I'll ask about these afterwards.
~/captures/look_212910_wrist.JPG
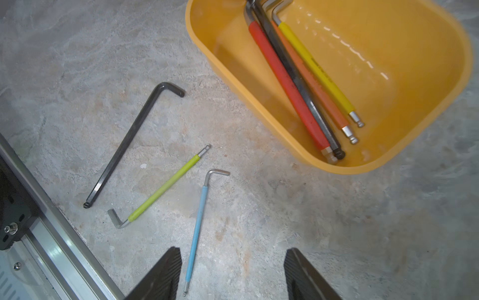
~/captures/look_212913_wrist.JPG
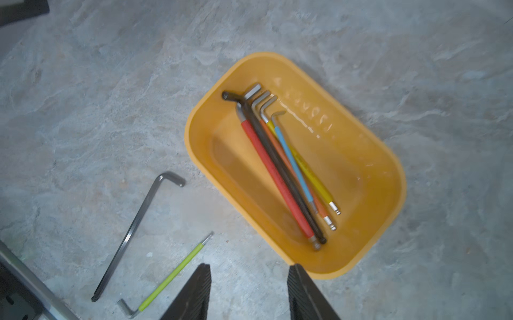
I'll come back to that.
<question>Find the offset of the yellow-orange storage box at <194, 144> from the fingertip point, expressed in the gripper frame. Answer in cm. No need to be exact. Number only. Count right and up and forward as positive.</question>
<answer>-7, 1, 15</answer>
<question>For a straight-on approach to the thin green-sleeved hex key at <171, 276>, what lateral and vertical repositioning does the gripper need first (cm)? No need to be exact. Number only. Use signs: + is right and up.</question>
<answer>-12, -16</answer>
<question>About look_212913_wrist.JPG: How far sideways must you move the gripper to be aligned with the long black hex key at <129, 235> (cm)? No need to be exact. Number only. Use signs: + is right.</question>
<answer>-19</answer>
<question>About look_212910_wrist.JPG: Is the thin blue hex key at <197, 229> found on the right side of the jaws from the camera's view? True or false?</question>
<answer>false</answer>
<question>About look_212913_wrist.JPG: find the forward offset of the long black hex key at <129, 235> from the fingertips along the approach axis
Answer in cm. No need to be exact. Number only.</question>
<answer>14</answer>
